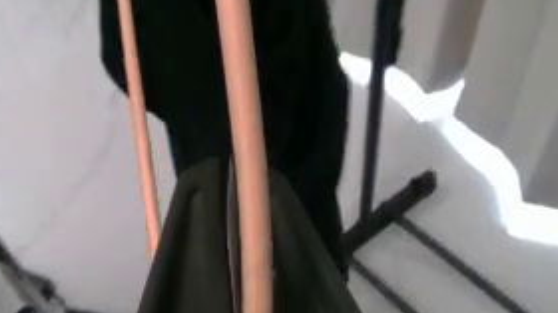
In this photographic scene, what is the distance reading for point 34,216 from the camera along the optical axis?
1404 mm

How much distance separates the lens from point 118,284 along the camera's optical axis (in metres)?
1.292

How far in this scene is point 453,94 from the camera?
148.9 centimetres

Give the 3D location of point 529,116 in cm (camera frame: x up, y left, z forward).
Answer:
(7.2, -45.3, 128.8)

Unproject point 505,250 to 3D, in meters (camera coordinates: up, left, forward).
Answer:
(-0.185, -0.435, 1.347)

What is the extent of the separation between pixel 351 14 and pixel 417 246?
0.560m

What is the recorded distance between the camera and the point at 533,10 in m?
1.194

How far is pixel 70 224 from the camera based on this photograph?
1389mm

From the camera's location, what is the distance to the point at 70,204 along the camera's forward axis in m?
1.428

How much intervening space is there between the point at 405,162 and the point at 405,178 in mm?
45

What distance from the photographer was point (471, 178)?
57.45 inches

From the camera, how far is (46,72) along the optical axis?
5.608 feet

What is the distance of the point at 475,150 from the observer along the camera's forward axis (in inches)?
58.34

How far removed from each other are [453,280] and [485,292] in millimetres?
60

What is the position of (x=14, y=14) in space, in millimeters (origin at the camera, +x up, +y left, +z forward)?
(430, 795, 1871)

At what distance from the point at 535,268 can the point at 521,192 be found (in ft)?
0.500
